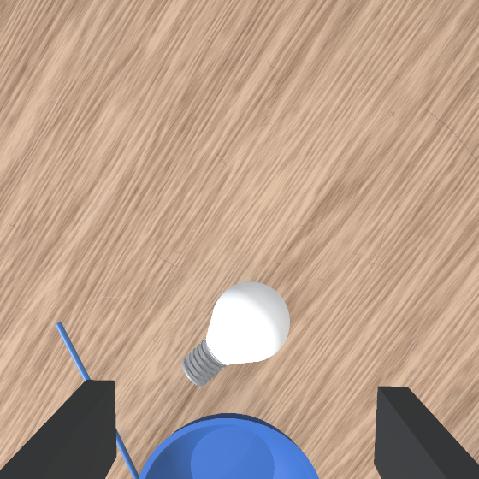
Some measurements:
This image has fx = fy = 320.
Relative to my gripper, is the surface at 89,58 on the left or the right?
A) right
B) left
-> B
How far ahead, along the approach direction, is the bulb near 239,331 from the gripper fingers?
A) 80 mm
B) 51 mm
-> B
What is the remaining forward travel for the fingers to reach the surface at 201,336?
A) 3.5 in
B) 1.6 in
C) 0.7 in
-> A
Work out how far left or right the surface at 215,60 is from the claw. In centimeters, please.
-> Left: 1.6 cm
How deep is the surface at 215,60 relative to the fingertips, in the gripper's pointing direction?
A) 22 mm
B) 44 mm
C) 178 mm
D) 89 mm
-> D
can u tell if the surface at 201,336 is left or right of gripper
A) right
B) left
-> B
